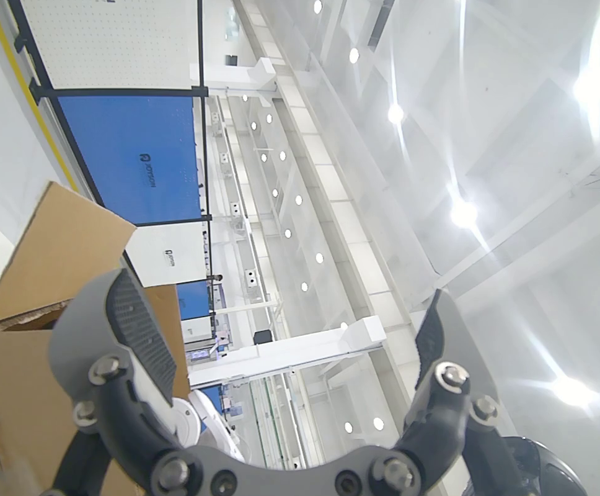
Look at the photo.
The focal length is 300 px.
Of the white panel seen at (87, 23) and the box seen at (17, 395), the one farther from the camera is the white panel.
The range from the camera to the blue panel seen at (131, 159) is 2.55 m.
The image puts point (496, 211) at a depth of 4.30 m.
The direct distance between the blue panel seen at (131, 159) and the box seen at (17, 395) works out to 2.81 m.
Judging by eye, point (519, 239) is 4.10 m from the camera.
